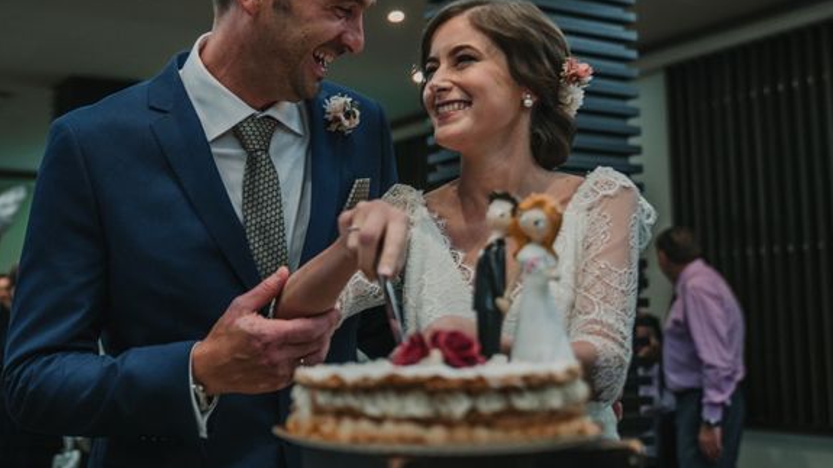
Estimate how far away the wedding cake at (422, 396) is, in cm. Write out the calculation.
Endpoints: (290, 396), (588, 396)
Real span ≈ 29.9 cm
Span in pixels = 588 - 290 = 298 px
Focal length ≈ 1170 px
Distance = focal length × real span / span in pixels = 1170 × 29.9 / 298 = 117.4 cm
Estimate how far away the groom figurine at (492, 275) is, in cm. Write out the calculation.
Endpoints: (503, 192), (482, 356)
Real span ≈ 18.9 cm
Span in pixels = √((503 - 482)² + (356 - 192)²) = 165 px
Distance = focal length × real span / span in pixels = 1170 × 18.9 / 165 = 134.0 cm
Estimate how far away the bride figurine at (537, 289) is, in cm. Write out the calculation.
Endpoints: (540, 194), (542, 363)
Real span ≈ 19.2 cm
Span in pixels = √((542 - 540)² + (363 - 194)²) = 169 px
Distance = focal length × real span / span in pixels = 1170 × 19.2 / 169 = 132.9 cm
